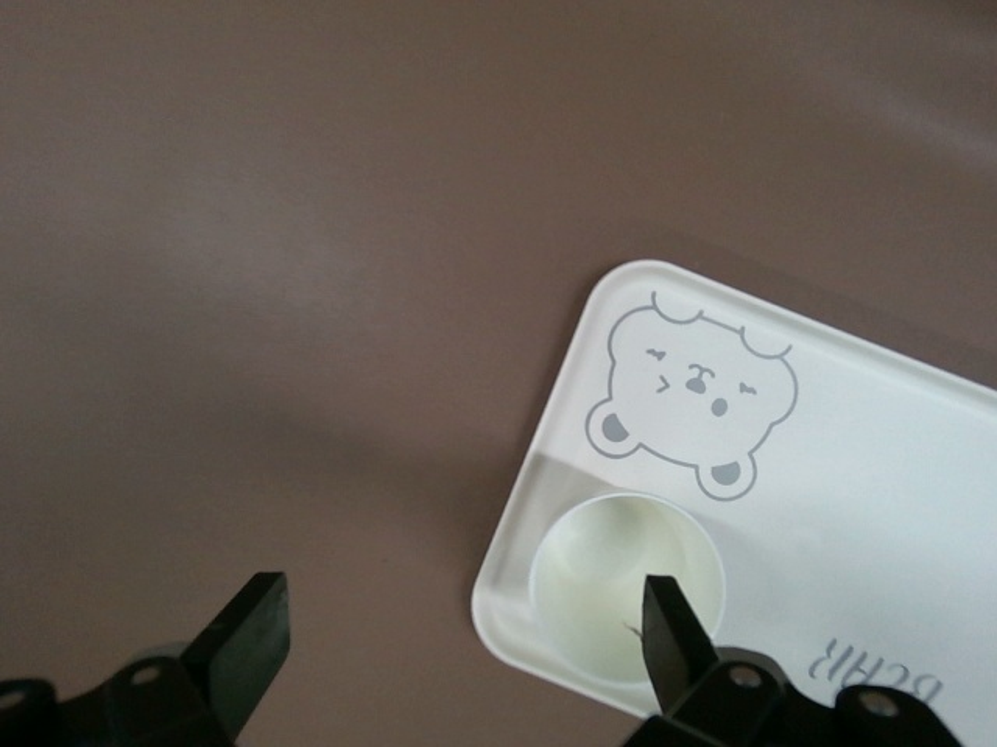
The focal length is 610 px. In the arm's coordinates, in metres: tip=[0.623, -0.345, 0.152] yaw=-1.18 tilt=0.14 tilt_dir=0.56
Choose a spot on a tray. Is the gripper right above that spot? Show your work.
Tray: pixel (835, 467)
Going straight down, the gripper lands at: (491, 512)
Gap right in the picture: about 0.180 m
Gap up in the picture: about 0.021 m
Picture right, in the arm's axes = (cos(yaw), sin(yaw)) = (cos(-1.18), sin(-1.18)) = (0.381, -0.925)
Picture up, in the arm's axes = (-sin(yaw), cos(yaw)) = (0.925, 0.381)
Move = gap right * picture right + gap up * picture up = 0.180 * (0.381, -0.925) + 0.021 * (0.925, 0.381) = (0.088, -0.158) m
New position = tip + move = (0.623, -0.345) + (0.088, -0.158) = (0.711, -0.503) m
Distance to move = sqrt(0.088^2 + (-0.158)^2) = 0.181 m
Lined up (within 0.02 m)? 0.181 >= 0.02, so no
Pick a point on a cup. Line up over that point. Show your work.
Cup: pixel (617, 537)
Going straight down, the gripper lands at: (491, 512)
Gap right in the picture: about 0.066 m
Gap up in the picture: about -0.014 m
Picture right, in the arm's axes = (cos(yaw), sin(yaw)) = (cos(-1.18), sin(-1.18)) = (0.381, -0.925)
Picture up, in the arm's axes = (-sin(yaw), cos(yaw)) = (0.925, 0.381)
Move = gap right * picture right + gap up * picture up = 0.066 * (0.381, -0.925) + (-0.014) * (0.925, 0.381) = (0.012, -0.066) m
New position = tip + move = (0.623, -0.345) + (0.012, -0.066) = (0.635, -0.411) m
Distance to move = sqrt(0.012^2 + (-0.066)^2) = 0.067 m
Lined up before moving (within 0.02 m)? 0.067 >= 0.02, so no
